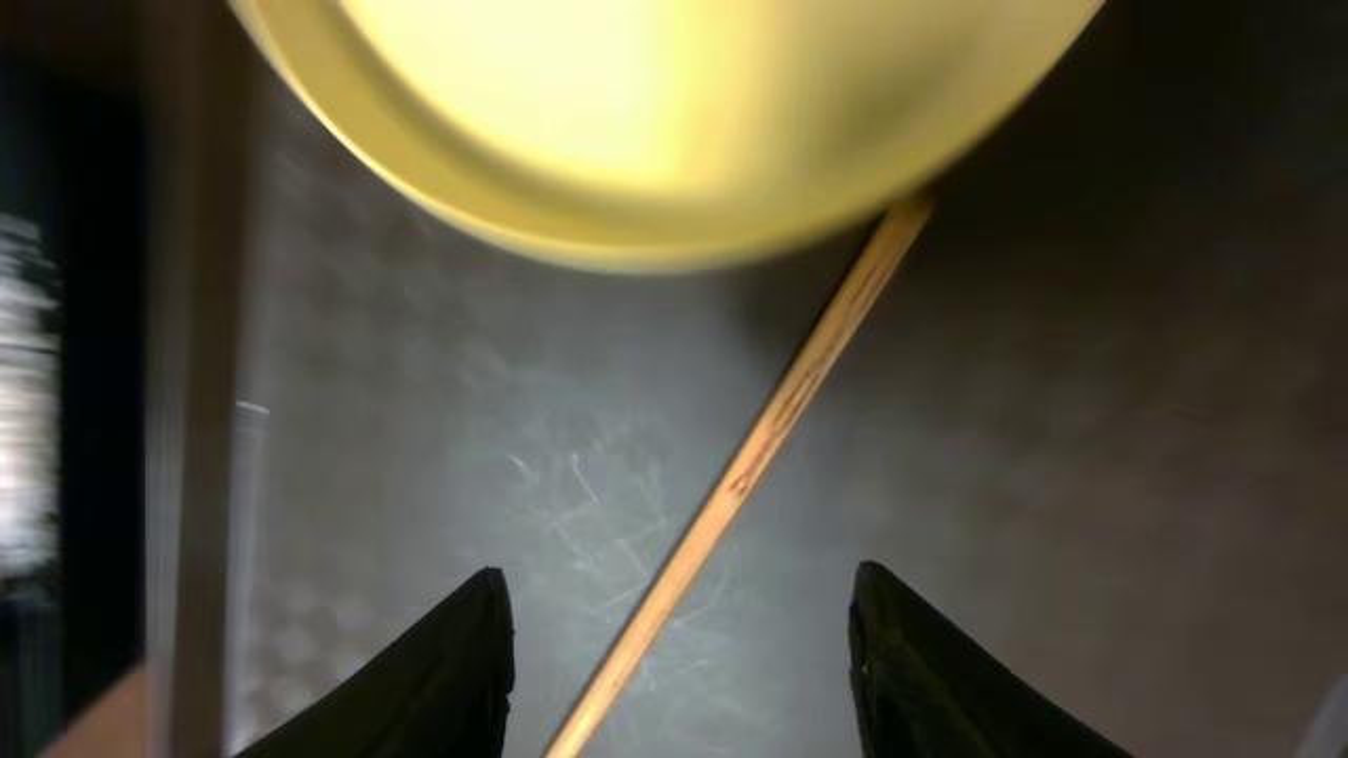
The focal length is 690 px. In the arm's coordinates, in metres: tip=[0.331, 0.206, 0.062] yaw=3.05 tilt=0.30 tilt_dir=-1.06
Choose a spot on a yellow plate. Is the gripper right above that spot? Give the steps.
Yellow plate: at (639, 135)
Going straight down, the gripper lands at: (718, 477)
Gap right in the image ~ -0.017 m
Gap up in the image ~ 0.076 m
Image right, in the arm's axes = (cos(yaw), sin(yaw)) = (cos(3.05), sin(3.05)) = (-0.996, 0.091)
Image up, in the arm's axes = (-sin(yaw), cos(yaw)) = (-0.091, -0.996)
Move = gap right * image right + gap up * image up = -0.017 * (-0.996, 0.091) + 0.076 * (-0.091, -0.996) = (0.010, -0.077) m
New position = tip + move = (0.331, 0.206) + (0.010, -0.077) = (0.341, 0.129) m
Distance to move = sqrt(0.010**2 + (-0.077)**2) = 0.078 m
Lined up (within 0.02 m)? 0.078 >= 0.02, so no
